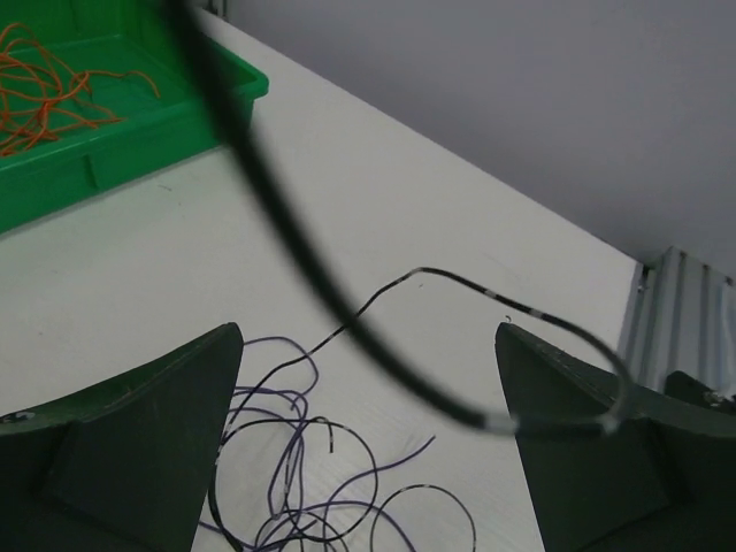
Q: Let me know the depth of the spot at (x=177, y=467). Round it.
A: 10 centimetres.
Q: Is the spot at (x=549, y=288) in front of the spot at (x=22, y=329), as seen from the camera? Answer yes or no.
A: No.
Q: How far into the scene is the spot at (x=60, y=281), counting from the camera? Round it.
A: 31 centimetres.
